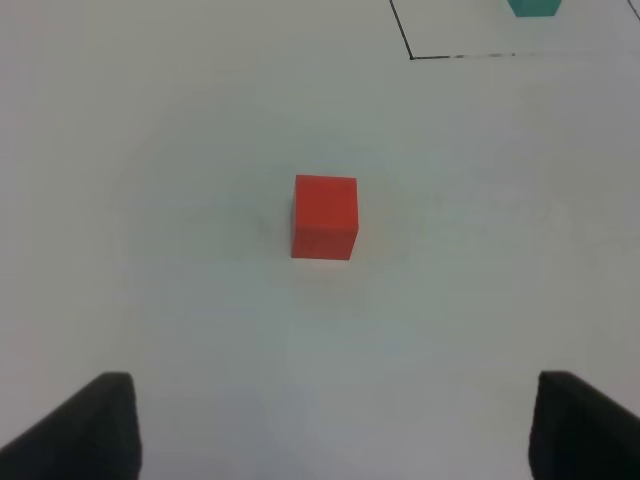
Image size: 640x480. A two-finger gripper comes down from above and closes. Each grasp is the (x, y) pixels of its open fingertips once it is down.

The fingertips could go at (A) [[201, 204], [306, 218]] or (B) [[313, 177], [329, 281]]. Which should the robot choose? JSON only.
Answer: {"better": "B", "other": "finger_hits_object"}

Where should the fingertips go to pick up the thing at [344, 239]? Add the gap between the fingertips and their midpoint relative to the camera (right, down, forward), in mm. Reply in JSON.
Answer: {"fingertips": [[278, 224], [367, 227]], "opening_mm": 63, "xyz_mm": [4, 6, 346]}

